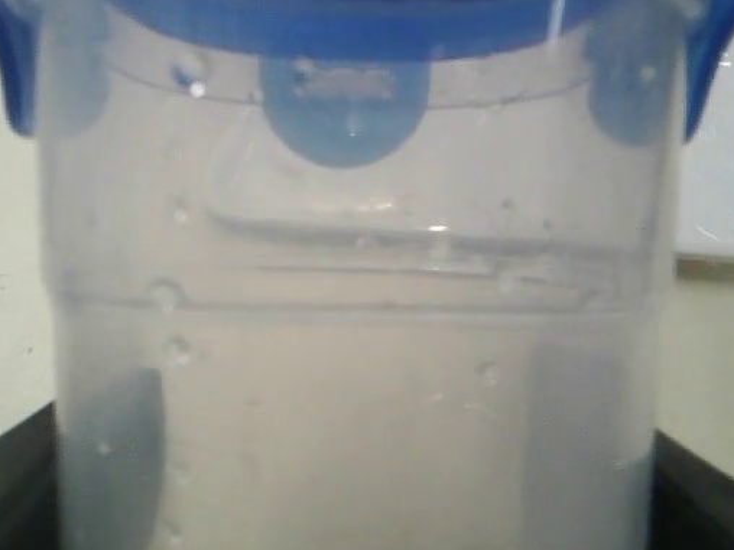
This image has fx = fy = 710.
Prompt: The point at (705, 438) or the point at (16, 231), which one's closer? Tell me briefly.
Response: The closer one is the point at (705, 438).

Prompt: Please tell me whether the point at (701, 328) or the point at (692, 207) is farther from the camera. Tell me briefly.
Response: Looks like the point at (692, 207).

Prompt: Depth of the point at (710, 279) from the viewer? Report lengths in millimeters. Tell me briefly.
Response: Its depth is about 254mm.

